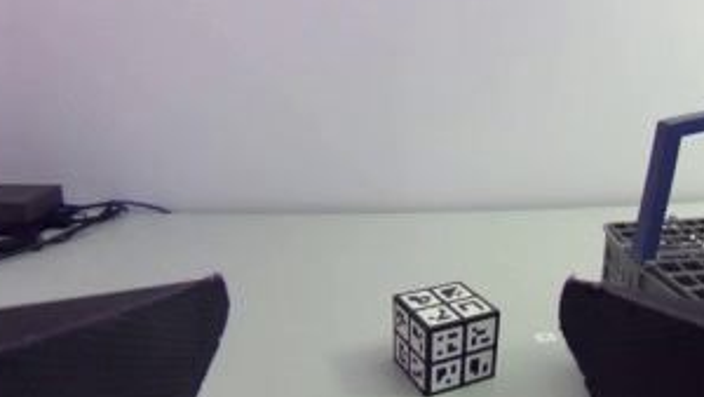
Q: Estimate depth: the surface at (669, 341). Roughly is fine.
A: approximately 7 cm
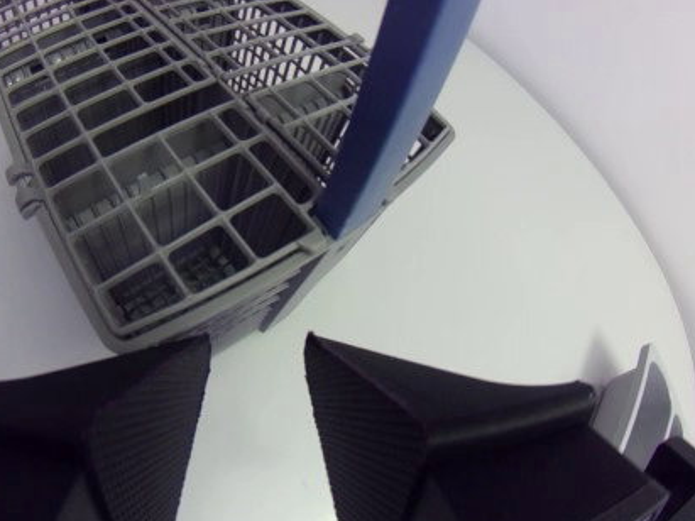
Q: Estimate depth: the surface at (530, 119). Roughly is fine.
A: approximately 44 cm
